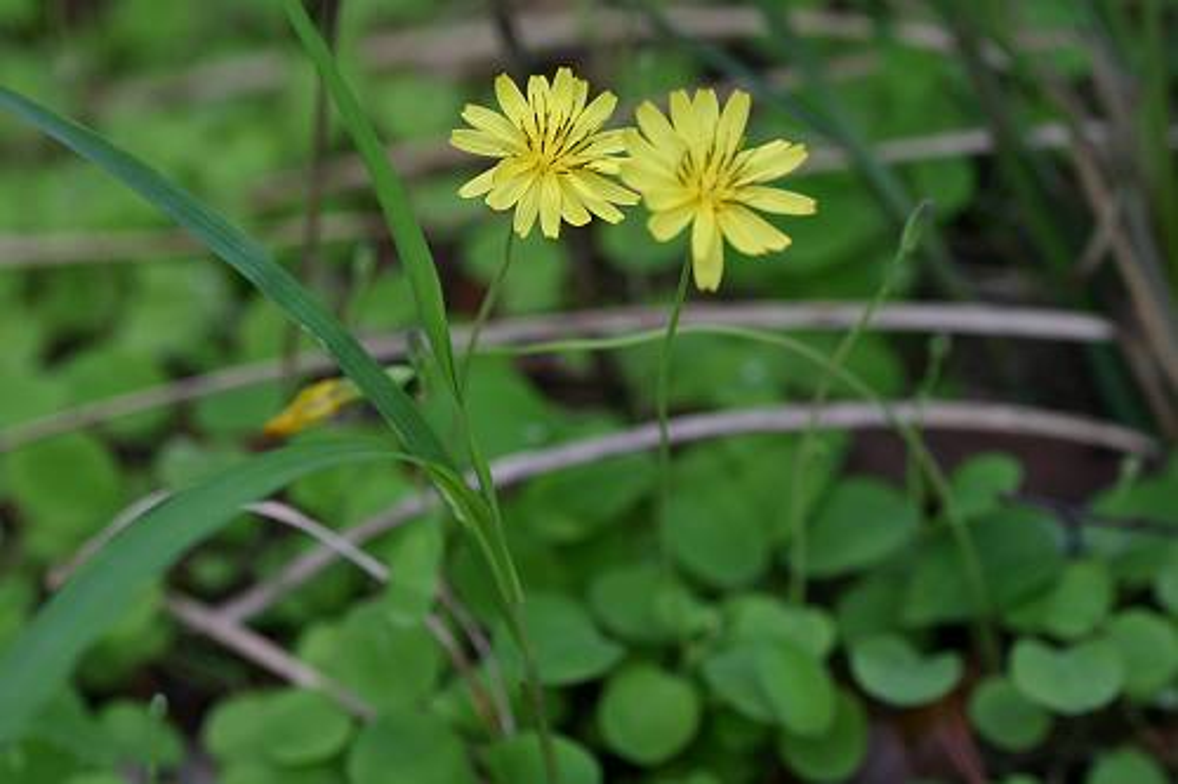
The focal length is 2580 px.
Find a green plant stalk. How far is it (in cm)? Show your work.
Pixel: (854, 387)
Edge pixels: (486, 349), (990, 603)
Apparent span = √((990 - 486)² + (603 - 349)²) = 564 px
True span ≈ 8.0 cm
Depth = focal length · true span / apparent span = 2580 · 8.0 / 564 = 36.6 cm
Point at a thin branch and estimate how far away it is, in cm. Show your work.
Pixel: (710, 429)
Edge pixels: (222, 606), (1141, 436)
Apparent span = √((1141 - 222)² + (606 - 436)²) = 935 px
True span ≈ 15.0 cm
Depth = focal length · true span / apparent span = 2580 · 15.0 / 935 = 41.4 cm
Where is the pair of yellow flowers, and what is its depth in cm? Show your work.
Pixel: (653, 168)
Edge pixels: (455, 130), (813, 201)
Apparent span = √((813 - 455)² + (201 - 130)²) = 365 px
True span ≈ 4.3 cm
Depth = focal length · true span / apparent span = 2580 · 4.3 / 365 = 30.4 cm
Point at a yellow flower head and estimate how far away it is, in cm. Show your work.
Pixel: (710, 180)
Edge pixels: (649, 102), (769, 250)
Apparent span = √((769 - 649)² + (250 - 102)²) = 191 px
True span ≈ 2.2 cm
Depth = focal length · true span / apparent span = 2580 · 2.2 / 191 = 29.7 cm
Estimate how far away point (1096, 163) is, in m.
0.428
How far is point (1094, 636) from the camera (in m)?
0.381
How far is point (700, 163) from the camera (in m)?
0.301
